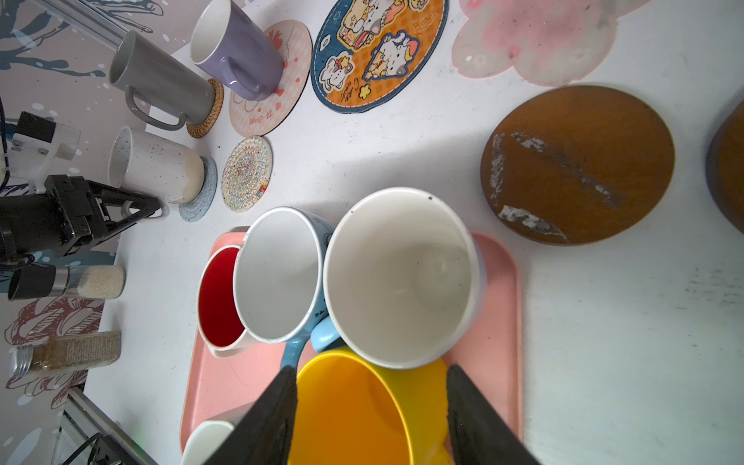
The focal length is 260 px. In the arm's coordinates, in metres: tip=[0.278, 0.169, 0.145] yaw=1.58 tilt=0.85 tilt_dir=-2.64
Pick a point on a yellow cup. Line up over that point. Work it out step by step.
Yellow cup: pixel (360, 420)
Going straight down, the gripper lands at: (400, 363)
Offset right in the picture ≈ -0.066 m
Offset up in the picture ≈ -0.056 m
Picture right, in the arm's axes = (cos(yaw), sin(yaw)) = (cos(1.58), sin(1.58)) = (-0.009, 1.000)
Picture up, in the arm's axes = (-sin(yaw), cos(yaw)) = (-1.000, -0.009)
Move = offset right × picture right + offset up × picture up = -0.066 × (-0.009, 1.000) + (-0.056) × (-1.000, -0.009) = (0.057, -0.065) m
Target = tip + move = (0.278, 0.169) + (0.057, -0.065) = (0.335, 0.104) m
Length of the move = √(0.057² + (-0.065)²) = 0.086 m
Lined up before the move (within 0.02 m)? 0.086 ≥ 0.02, so no
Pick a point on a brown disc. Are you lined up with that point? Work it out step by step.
Brown disc: pixel (577, 163)
Going straight down, the gripper lands at: (400, 363)
Offset right in the picture ≈ 0.097 m
Offset up in the picture ≈ 0.112 m
Picture right, in the arm's axes = (cos(yaw), sin(yaw)) = (cos(1.58), sin(1.58)) = (-0.009, 1.000)
Picture up, in the arm's axes = (-sin(yaw), cos(yaw)) = (-1.000, -0.009)
Move = offset right × picture right + offset up × picture up = 0.097 × (-0.009, 1.000) + 0.112 × (-1.000, -0.009) = (-0.113, 0.096) m
Target = tip + move = (0.278, 0.169) + (-0.113, 0.096) = (0.165, 0.265) m
Length of the move = √((-0.113)² + 0.096²) = 0.148 m
Lined up (within 0.02 m)? 0.148 ≥ 0.02, so no
